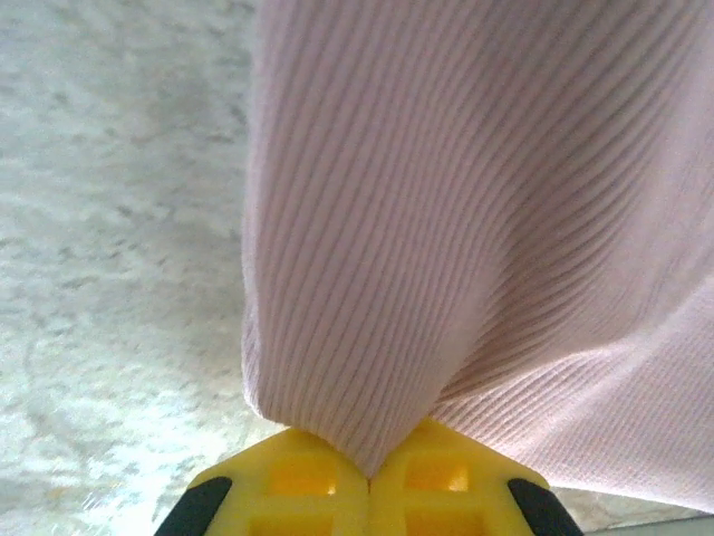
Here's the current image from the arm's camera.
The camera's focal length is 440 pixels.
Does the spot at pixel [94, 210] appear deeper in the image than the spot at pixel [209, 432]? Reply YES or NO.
NO.
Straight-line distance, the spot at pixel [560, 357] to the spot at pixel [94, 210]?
3.7 inches.
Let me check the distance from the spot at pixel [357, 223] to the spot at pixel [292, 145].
0.6 inches.
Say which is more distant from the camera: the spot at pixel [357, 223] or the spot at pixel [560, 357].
The spot at pixel [560, 357].
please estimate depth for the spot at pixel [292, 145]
2.5 inches.
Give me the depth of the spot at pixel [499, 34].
2.5 inches.
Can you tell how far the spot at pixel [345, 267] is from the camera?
2.7 inches.
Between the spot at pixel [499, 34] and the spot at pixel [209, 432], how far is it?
4.1 inches.
